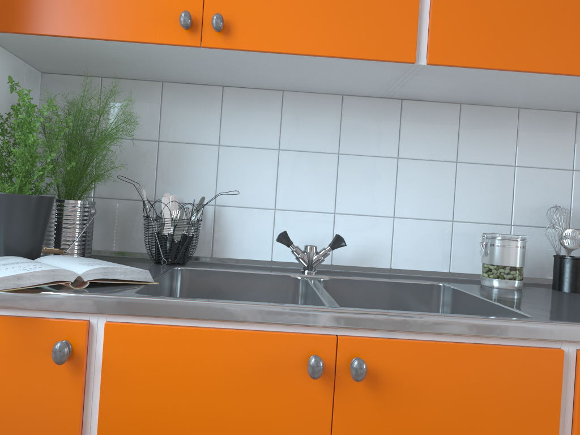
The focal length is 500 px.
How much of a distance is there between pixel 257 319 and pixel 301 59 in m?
0.68

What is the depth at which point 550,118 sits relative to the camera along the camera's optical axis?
1587 millimetres

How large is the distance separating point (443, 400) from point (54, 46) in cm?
120

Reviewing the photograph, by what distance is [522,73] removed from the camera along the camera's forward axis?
1.24 meters

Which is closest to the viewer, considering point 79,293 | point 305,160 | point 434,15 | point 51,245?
point 79,293

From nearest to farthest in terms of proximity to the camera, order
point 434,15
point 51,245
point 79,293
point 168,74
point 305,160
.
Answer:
point 79,293
point 434,15
point 51,245
point 168,74
point 305,160

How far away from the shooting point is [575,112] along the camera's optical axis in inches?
62.7

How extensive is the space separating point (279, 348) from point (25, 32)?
0.94 m

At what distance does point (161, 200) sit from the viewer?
61.0 inches

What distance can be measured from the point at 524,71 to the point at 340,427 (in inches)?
36.9

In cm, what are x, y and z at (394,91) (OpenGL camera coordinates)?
(35, 36, -149)

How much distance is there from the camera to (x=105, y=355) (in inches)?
34.6

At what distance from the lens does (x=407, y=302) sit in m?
1.40

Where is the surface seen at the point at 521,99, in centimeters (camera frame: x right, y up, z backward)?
(73, 33, -148)

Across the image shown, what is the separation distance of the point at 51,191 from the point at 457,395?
126 centimetres

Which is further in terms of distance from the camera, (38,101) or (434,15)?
(38,101)

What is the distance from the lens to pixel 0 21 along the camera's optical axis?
3.88 ft

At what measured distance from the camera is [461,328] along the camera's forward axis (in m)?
0.90

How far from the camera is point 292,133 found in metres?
1.56

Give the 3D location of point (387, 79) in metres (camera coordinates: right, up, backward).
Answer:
(0.31, 0.36, -1.37)

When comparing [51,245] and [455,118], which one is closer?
[51,245]

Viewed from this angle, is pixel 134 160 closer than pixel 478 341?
No

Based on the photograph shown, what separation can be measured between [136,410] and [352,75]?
97 centimetres
